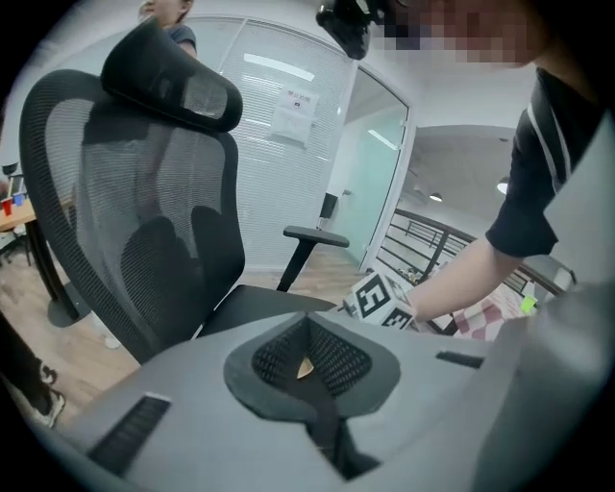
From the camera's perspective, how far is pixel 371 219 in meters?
1.905

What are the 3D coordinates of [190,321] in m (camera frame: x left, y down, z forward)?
(0.288, 0.194, 0.278)

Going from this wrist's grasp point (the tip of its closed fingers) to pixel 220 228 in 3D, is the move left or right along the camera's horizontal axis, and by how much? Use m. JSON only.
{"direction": "left", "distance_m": 0.259}

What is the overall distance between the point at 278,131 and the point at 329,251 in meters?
1.923

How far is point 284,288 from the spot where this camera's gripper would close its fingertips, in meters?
0.554

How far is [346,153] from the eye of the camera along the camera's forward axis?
2416 millimetres

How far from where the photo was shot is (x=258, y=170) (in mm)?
1074

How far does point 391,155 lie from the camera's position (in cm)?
156.5

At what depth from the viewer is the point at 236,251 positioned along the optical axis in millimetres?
466

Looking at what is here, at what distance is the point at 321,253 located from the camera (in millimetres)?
2328

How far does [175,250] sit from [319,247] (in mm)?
2350

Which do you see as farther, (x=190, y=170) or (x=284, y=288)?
(x=284, y=288)

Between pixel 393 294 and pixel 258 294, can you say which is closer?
pixel 393 294

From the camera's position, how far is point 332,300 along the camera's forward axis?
4.387 feet

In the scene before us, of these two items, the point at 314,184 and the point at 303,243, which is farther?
the point at 314,184

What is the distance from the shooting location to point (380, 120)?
5.450 feet

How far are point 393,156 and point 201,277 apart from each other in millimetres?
2213

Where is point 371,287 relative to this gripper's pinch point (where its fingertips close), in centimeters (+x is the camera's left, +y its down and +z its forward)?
(-9.0, 1.3, 9.4)

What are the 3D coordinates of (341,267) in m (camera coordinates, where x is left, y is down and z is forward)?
(-0.499, 0.343, 2.027)

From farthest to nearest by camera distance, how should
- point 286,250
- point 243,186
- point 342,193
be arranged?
point 342,193 > point 286,250 > point 243,186

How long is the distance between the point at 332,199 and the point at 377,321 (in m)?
2.736

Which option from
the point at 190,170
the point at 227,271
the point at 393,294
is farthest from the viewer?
the point at 227,271

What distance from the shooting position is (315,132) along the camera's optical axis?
1069 millimetres

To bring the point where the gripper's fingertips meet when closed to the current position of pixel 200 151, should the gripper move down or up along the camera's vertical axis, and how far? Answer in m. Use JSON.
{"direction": "up", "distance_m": 0.281}

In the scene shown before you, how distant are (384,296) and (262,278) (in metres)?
1.358

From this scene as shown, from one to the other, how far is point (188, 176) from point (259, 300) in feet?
1.565

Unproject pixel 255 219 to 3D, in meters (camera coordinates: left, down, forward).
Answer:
(0.455, -0.213, 1.231)
